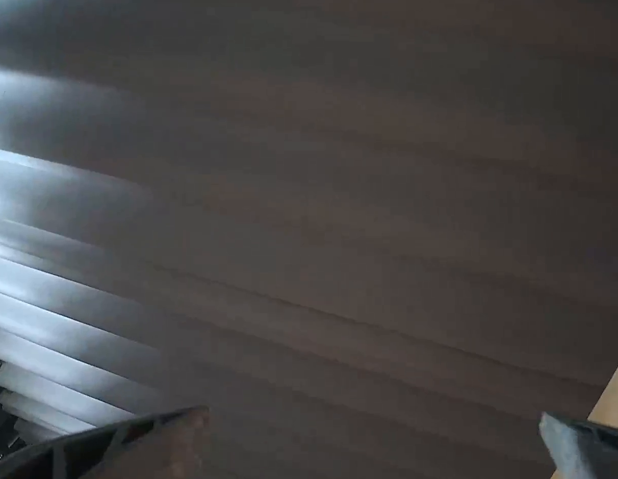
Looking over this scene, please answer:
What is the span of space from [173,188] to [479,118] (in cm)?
73.9

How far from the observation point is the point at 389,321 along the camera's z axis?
46.81 inches

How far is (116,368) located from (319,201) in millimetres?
1099

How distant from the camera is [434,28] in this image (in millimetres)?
818

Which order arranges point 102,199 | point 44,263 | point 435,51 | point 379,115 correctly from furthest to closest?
point 44,263 > point 102,199 > point 379,115 > point 435,51

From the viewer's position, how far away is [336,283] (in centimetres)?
119.4

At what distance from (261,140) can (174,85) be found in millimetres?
220

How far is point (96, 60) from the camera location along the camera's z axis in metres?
1.136

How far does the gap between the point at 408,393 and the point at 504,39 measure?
901 mm

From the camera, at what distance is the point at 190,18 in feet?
3.237

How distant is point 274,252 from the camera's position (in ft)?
3.994

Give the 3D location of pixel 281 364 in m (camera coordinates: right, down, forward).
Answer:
(-0.086, 0.354, 1.410)

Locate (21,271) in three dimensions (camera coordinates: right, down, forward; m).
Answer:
(-0.971, 0.101, 1.679)

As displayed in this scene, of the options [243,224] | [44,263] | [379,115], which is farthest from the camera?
[44,263]

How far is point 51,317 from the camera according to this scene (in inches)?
69.22

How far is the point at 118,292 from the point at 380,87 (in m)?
1.023

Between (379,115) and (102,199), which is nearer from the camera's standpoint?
(379,115)

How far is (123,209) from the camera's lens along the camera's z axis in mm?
1342

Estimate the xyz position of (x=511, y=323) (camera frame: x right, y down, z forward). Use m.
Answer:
(0.453, 0.187, 1.064)

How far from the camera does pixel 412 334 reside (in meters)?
1.185

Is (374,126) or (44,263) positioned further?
(44,263)

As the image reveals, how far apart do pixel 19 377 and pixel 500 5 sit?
7.607 ft

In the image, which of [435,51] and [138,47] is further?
[138,47]
